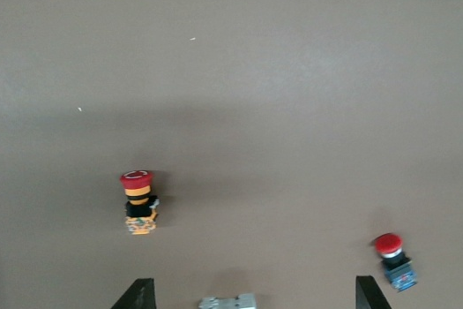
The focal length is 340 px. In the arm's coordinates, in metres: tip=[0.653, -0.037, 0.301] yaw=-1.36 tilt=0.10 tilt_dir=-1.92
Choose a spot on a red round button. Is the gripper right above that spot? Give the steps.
Red round button: pixel (394, 260)
Where the gripper would land: (247, 165)
Gap right in the picture ≈ 0.203 m
Gap up in the picture ≈ -0.142 m
Picture right, in the arm's axes = (cos(yaw), sin(yaw)) = (cos(-1.36), sin(-1.36)) = (0.209, -0.978)
Picture up, in the arm's axes = (-sin(yaw), cos(yaw)) = (0.978, 0.209)
Move = gap right × picture right + gap up × picture up = 0.203 × (0.209, -0.978) + (-0.142) × (0.978, 0.209) = (-0.096, -0.228) m
New position = tip + move = (0.653, -0.037) + (-0.096, -0.228) = (0.557, -0.265) m
Length of the move = √((-0.096)² + (-0.228)²) = 0.247 m
Lined up (within 0.02 m)? 0.247 ≥ 0.02, so no
